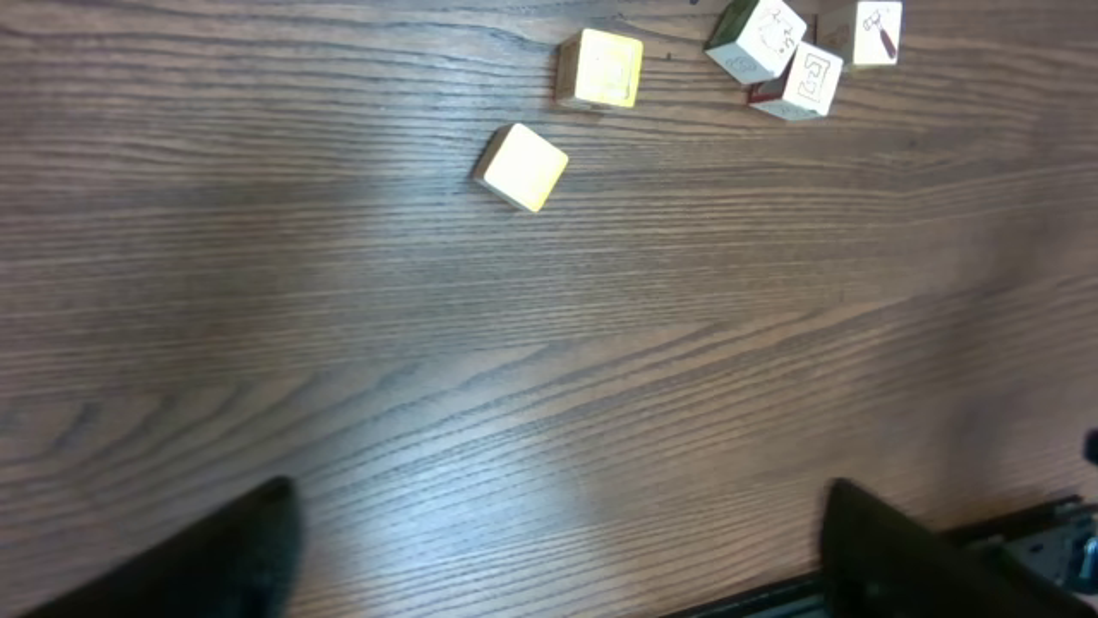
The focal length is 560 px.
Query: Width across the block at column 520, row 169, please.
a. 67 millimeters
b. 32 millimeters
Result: b
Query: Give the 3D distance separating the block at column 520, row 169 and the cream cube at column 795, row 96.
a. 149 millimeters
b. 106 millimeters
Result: a
